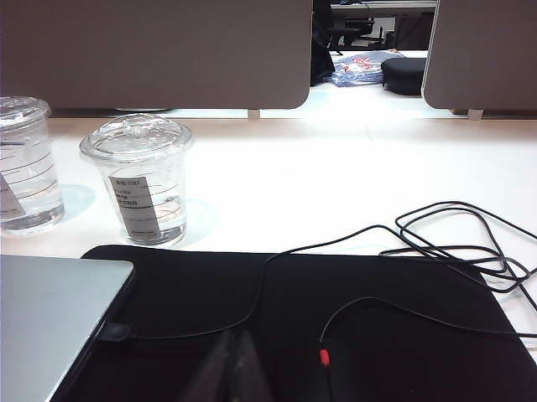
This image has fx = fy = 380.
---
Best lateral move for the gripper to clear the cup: right.
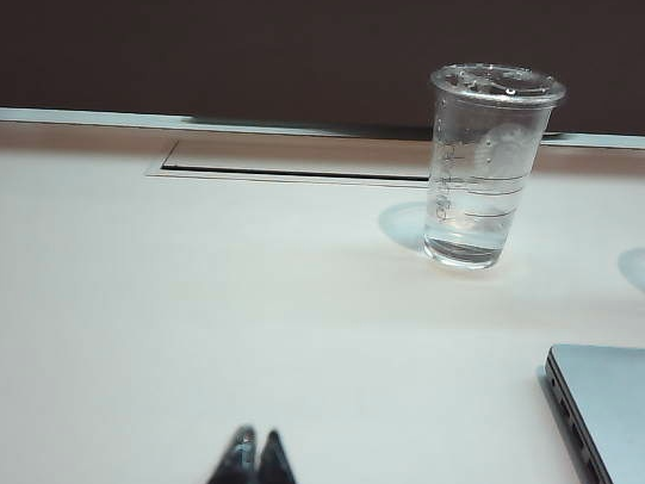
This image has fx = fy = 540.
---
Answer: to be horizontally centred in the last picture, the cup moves left.
